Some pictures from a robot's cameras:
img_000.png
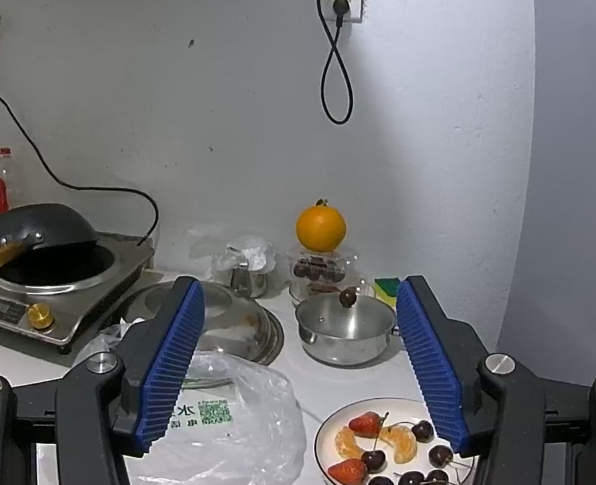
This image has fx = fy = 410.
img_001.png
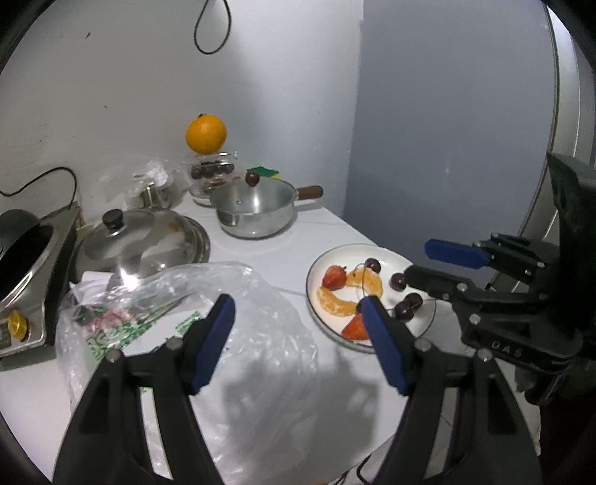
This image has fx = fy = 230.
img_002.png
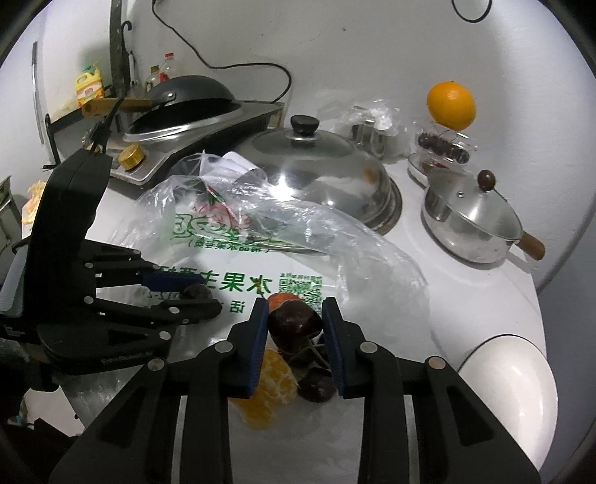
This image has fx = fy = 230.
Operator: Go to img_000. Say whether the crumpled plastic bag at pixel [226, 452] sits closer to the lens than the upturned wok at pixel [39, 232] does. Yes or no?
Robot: Yes.
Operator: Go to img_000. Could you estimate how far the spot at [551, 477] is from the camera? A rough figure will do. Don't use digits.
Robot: Four hundred eighty-two millimetres.
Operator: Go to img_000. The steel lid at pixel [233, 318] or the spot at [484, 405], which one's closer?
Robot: The spot at [484, 405].
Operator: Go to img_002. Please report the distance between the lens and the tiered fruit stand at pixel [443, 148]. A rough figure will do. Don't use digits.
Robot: Three hundred nineteen millimetres.
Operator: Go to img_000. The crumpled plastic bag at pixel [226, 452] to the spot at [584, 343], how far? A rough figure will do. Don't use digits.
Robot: Four hundred ninety millimetres.
